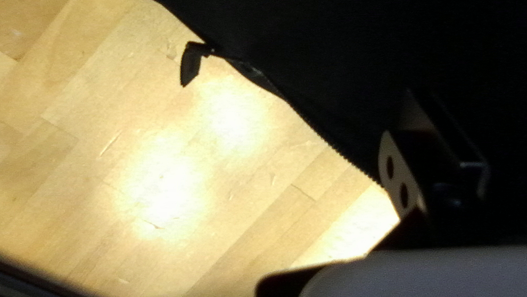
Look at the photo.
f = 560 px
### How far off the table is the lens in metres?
0.295

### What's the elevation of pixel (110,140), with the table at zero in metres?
0.000

